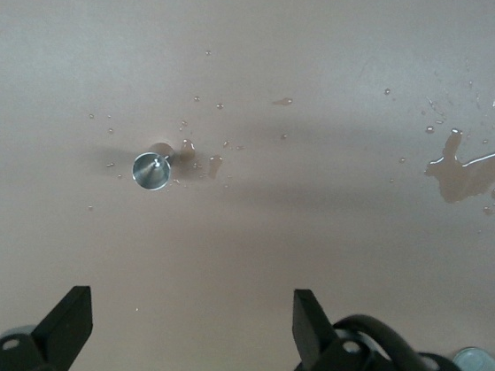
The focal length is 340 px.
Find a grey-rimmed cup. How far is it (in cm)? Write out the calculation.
Pixel: (151, 170)
Edge pixels: (132, 170), (170, 170)
Size in pixels = 170 − 132 = 38 px
Real size ≈ 4.8 cm
Depth = focal length × real size ÷ size in pixels = 340 × 4.8 ÷ 38 = 42.9 cm
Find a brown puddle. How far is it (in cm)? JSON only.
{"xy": [460, 173], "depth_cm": 56.9}
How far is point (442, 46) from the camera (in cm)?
51.9
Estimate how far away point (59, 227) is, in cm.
56.5
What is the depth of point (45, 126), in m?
0.53
